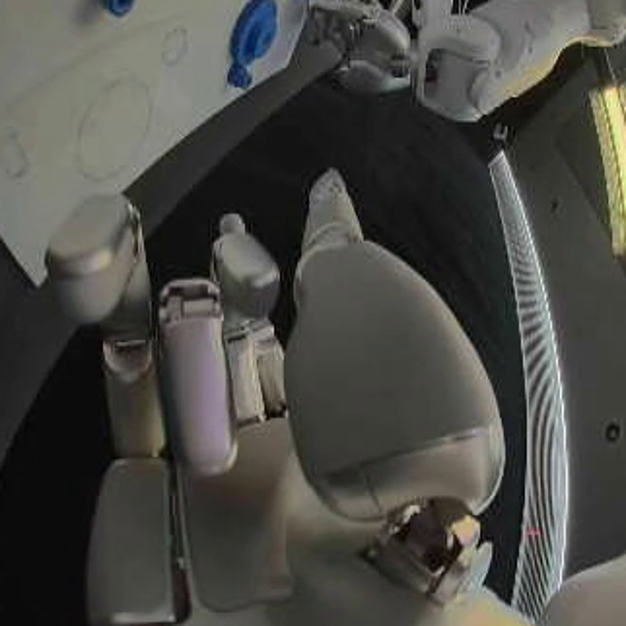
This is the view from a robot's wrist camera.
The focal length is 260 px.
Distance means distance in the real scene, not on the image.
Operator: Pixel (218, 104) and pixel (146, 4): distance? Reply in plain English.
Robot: Measured point to point, pixel (218, 104) and pixel (146, 4) are 16.1cm apart.
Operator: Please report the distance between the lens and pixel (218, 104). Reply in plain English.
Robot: Pixel (218, 104) sits 23.4cm from the camera.
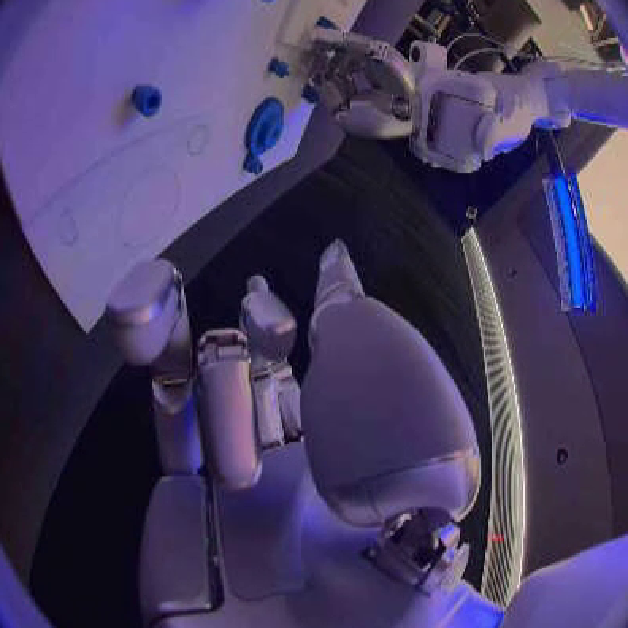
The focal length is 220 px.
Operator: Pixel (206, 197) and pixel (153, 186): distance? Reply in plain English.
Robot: Measured point to point, pixel (206, 197) and pixel (153, 186) are 8.8cm apart.
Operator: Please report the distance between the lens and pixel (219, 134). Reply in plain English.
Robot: Pixel (219, 134) sits 16.8cm from the camera.
